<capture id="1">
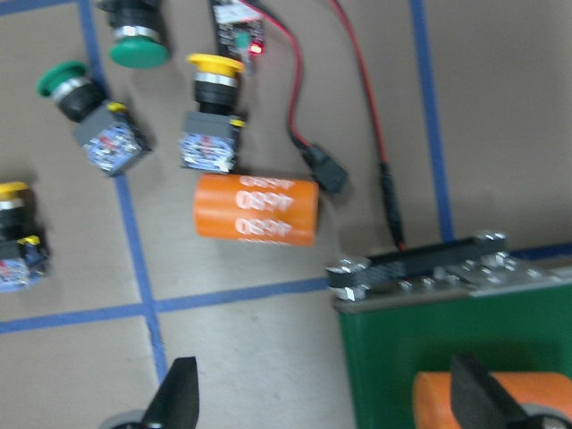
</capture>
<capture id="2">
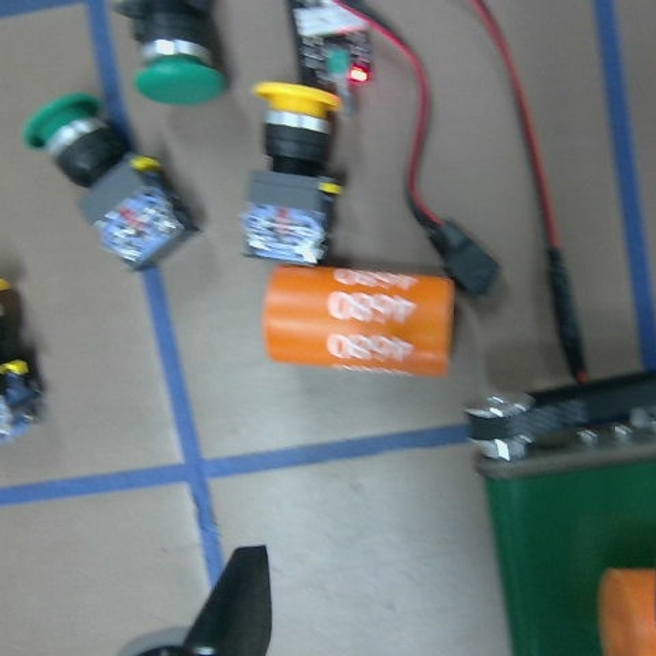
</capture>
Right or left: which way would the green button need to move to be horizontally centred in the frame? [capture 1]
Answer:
Right.
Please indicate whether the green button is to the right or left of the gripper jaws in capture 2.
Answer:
Left.
